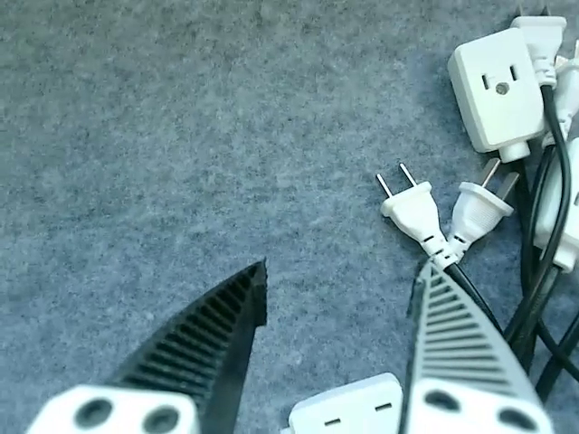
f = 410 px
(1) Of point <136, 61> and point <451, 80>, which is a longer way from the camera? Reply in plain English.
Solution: My answer is point <136, 61>.
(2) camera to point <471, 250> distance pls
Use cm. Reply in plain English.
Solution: 18.9 centimeters, roughly.
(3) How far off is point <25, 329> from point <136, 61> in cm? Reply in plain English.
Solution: It's about 16.0 centimeters.
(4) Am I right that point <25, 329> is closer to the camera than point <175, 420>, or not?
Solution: No
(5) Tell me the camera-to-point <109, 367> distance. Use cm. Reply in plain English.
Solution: 20.5 centimeters, roughly.
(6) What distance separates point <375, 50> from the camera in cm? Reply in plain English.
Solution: Maybe 21.5 centimeters.
